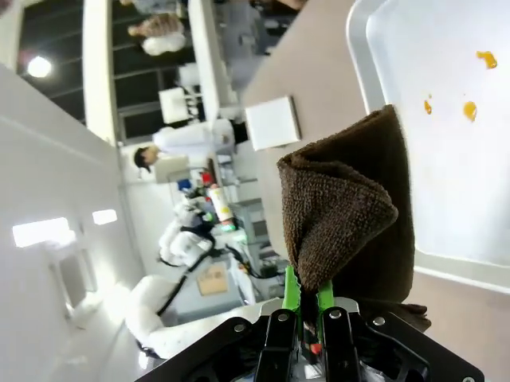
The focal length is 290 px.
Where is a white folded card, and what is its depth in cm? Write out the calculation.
Position in the image: (273, 123)
Edge pixels: (248, 131), (297, 117)
Size in pixels = sqrt((297 - 248)^2 + (131 - 117)^2) = 51 px
Actual size: about 11.9 cm
Distance = focal length * actual size / size in pixels = 290 * 11.9 / 51 = 67.7 cm
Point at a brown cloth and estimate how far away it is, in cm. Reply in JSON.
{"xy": [342, 208], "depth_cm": 11.4}
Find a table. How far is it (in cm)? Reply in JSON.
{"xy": [310, 71], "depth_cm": 52.1}
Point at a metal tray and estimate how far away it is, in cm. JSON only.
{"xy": [446, 184], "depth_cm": 27.4}
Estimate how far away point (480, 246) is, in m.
0.23
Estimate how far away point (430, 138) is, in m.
0.28
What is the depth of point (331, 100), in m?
0.47
